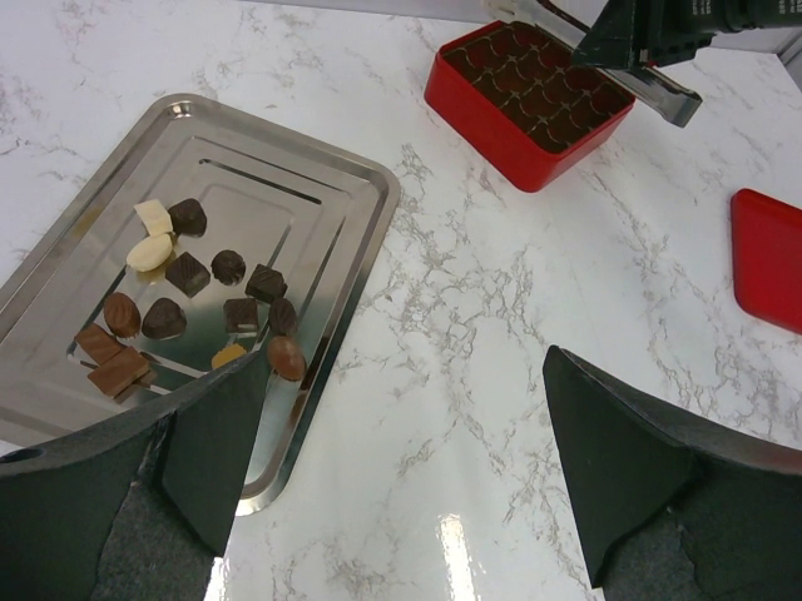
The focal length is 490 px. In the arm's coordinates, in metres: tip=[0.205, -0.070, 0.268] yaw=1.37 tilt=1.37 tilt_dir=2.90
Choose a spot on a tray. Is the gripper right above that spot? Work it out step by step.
Tray: pixel (305, 207)
Spot straight below the gripper: (336, 482)
Error right in the image ≈ -0.047 m
Error up in the image ≈ 0.251 m
Image right, in the arm's axes = (cos(yaw), sin(yaw)) = (cos(1.37), sin(1.37)) = (0.199, 0.980)
Image up, in the arm's axes = (-sin(yaw), cos(yaw)) = (-0.980, 0.199)
Move = error right × image right + error up × image up = -0.047 × (0.199, 0.980) + 0.251 × (-0.980, 0.199) = (-0.255, 0.004) m
Target = tip + move = (0.205, -0.070) + (-0.255, 0.004) = (-0.050, -0.066) m
Distance to move = √((-0.255)² + 0.004²) = 0.255 m
Lined up (within 0.02 m)? 0.255 ≥ 0.02, so no
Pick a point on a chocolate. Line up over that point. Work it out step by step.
Chocolate: pixel (188, 274)
Spot straight below the gripper: (336, 482)
Error right in the image ≈ -0.134 m
Error up in the image ≈ 0.155 m
Image right, in the arm's axes = (cos(yaw), sin(yaw)) = (cos(1.37), sin(1.37)) = (0.199, 0.980)
Image up, in the arm's axes = (-sin(yaw), cos(yaw)) = (-0.980, 0.199)
Move = error right × image right + error up × image up = -0.134 × (0.199, 0.980) + 0.155 × (-0.980, 0.199) = (-0.179, -0.100) m
Target = tip + move = (0.205, -0.070) + (-0.179, -0.100) = (0.026, -0.170) m
Distance to move = √((-0.179)² + (-0.100)²) = 0.205 m
Already lined up (within 0.02 m)? 0.205 ≥ 0.02, so no
